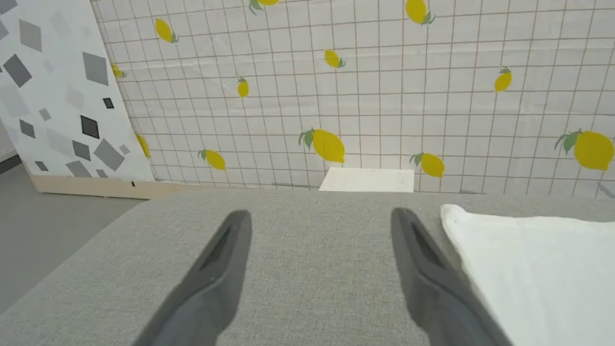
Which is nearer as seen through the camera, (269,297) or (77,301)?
(269,297)

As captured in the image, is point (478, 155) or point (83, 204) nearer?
point (478, 155)

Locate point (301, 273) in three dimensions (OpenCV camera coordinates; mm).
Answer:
(-6, 83, 293)

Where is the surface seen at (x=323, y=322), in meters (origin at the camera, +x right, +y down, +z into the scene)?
(0.011, 0.104, 0.244)

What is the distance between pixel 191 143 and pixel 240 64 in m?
0.29

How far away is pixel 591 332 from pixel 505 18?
69.2 cm

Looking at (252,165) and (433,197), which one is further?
(252,165)

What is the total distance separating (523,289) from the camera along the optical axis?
242mm

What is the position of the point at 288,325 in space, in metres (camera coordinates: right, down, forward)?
(-0.014, 0.107, 0.245)

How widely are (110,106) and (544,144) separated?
1.16 meters

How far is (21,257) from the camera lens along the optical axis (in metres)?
1.04

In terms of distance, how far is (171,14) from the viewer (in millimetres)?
895

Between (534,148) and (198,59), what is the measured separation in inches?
32.97

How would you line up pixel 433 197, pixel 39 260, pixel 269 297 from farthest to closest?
pixel 39 260 > pixel 433 197 > pixel 269 297

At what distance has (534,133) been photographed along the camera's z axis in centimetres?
80.5

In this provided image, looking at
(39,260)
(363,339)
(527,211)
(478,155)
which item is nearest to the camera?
(363,339)

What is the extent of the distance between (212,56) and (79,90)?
18.51 inches

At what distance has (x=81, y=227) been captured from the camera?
1150mm

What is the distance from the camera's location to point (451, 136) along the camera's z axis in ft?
2.82

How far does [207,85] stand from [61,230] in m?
0.70

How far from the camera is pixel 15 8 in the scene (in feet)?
3.27

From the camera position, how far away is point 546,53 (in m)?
0.73

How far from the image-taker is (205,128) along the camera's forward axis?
102.7 centimetres
